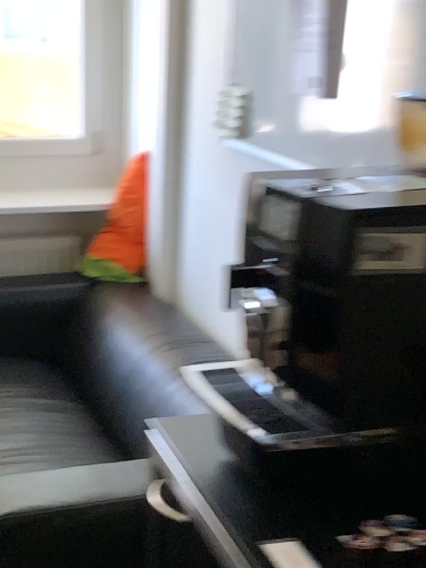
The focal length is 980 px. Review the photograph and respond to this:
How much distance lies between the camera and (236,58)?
9.42ft

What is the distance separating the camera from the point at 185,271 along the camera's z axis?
3406 millimetres

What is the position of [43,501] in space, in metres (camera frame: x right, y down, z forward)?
(-0.34, 0.44, 1.95)

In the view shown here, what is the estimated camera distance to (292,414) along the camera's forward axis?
1.49m

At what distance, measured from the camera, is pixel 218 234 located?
3.15 meters

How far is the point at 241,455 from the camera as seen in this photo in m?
1.52

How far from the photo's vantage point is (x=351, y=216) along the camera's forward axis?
4.47 ft

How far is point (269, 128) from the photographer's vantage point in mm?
2696

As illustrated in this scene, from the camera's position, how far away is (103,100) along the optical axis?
3876mm

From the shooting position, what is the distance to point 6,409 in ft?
9.54

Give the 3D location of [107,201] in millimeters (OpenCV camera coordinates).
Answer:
(-414, -323, 3864)

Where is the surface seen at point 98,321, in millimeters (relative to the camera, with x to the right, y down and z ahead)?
(-368, 122, 3151)
